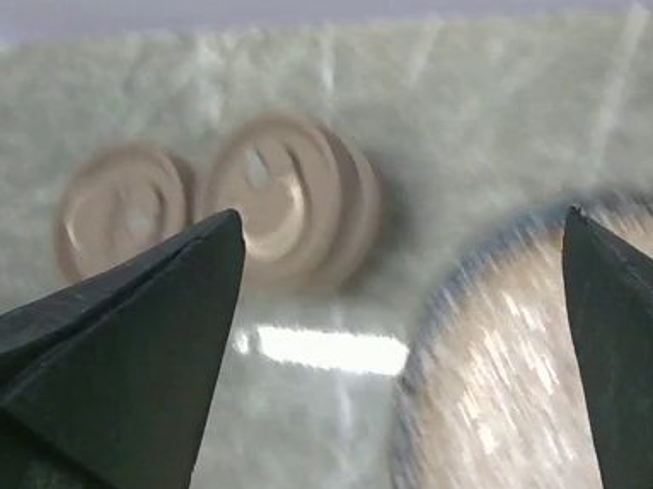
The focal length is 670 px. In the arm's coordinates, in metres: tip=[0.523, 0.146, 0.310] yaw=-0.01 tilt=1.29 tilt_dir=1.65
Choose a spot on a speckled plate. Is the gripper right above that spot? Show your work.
Speckled plate: at (495, 465)
Where the gripper would land: (559, 355)
Error right in the picture ≈ -0.041 m
Error up in the picture ≈ -0.061 m
Picture right, in the arm's axes = (cos(yaw), sin(yaw)) = (cos(-0.01), sin(-0.01)) = (1.000, -0.010)
Picture up, in the arm's axes = (-sin(yaw), cos(yaw)) = (0.010, 1.000)
Move = error right * picture right + error up * picture up = -0.041 * (1.000, -0.010) + (-0.061) * (0.010, 1.000) = (-0.042, -0.061) m
New position = tip + move = (0.523, 0.146) + (-0.042, -0.061) = (0.481, 0.085) m
Distance to move = sqrt((-0.042)^2 + (-0.061)^2) = 0.074 m
Lined up (within 0.02 m)? 0.074 >= 0.02, so no
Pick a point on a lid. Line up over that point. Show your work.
Lid: at (127, 200)
Where the gripper would land: (559, 355)
Error right in the picture ≈ -0.280 m
Error up in the picture ≈ 0.103 m
Picture right, in the arm's axes = (cos(yaw), sin(yaw)) = (cos(-0.01), sin(-0.01)) = (1.000, -0.010)
Picture up, in the arm's axes = (-sin(yaw), cos(yaw)) = (0.010, 1.000)
Move = error right * picture right + error up * picture up = -0.280 * (1.000, -0.010) + 0.103 * (0.010, 1.000) = (-0.279, 0.106) m
New position = tip + move = (0.523, 0.146) + (-0.279, 0.106) = (0.244, 0.252) m
Distance to move = sqrt((-0.279)^2 + 0.106^2) = 0.298 m
Lined up before the move (within 0.02 m)? 0.298 >= 0.02, so no
